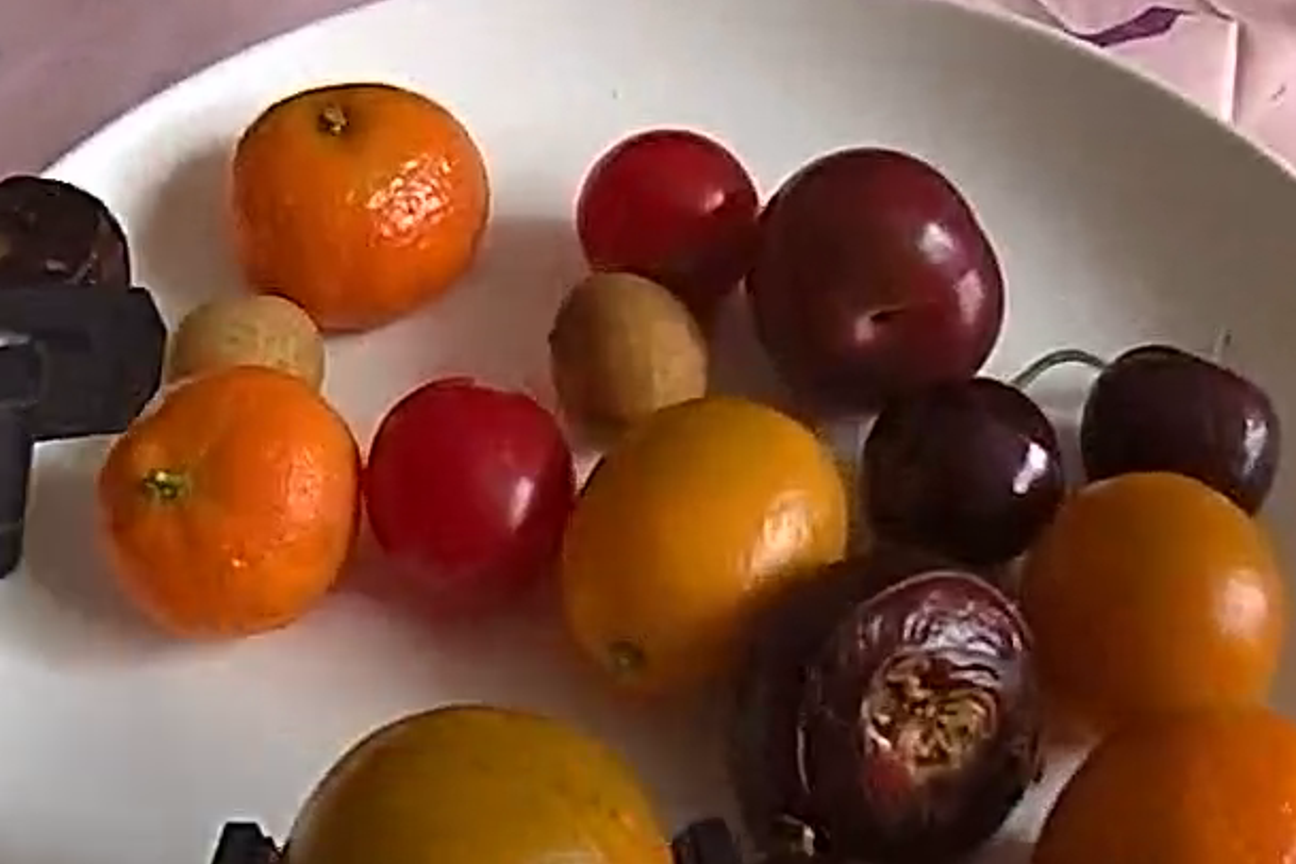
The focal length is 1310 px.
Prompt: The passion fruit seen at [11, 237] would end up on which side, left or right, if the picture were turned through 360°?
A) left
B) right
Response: A

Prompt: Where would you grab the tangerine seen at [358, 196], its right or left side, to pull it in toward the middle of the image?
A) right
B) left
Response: A

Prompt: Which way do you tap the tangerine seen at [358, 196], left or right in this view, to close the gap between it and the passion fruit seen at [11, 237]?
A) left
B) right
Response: A

